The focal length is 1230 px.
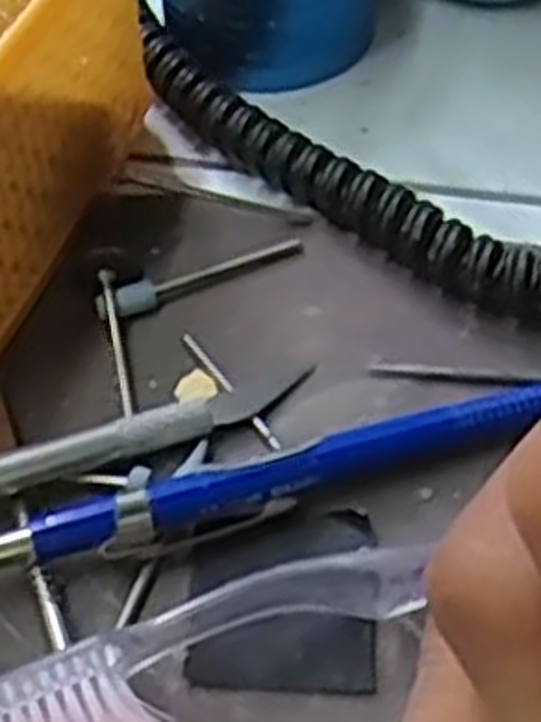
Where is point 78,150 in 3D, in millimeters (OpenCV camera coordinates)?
(-43, -47, 274)

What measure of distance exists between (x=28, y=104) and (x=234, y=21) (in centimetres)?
8.4

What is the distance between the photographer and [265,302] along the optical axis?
274 mm

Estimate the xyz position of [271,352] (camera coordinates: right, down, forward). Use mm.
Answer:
(0, -2, 264)

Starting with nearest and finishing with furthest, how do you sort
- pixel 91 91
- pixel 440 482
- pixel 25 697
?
pixel 25 697 → pixel 440 482 → pixel 91 91

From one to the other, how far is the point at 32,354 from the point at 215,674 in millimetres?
86

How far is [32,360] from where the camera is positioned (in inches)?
10.40

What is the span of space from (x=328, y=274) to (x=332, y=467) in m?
0.060

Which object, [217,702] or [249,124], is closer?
[217,702]

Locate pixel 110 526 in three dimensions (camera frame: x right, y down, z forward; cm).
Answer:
(-2.9, 3.0, 22.4)

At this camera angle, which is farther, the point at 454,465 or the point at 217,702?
the point at 454,465

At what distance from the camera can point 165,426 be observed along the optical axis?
0.795 feet

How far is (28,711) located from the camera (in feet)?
0.643

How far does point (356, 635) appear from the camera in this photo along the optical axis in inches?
8.48

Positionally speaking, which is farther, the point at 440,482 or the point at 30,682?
the point at 440,482

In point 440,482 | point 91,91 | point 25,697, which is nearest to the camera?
point 25,697

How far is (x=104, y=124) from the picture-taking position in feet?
0.938

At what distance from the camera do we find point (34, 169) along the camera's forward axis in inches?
10.11

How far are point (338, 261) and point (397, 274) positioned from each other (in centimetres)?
1.4

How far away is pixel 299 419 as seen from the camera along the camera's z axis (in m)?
0.252

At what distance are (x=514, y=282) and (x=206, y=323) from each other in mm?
66

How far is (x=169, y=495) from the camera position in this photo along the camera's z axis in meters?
0.226

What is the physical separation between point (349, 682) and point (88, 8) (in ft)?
0.497
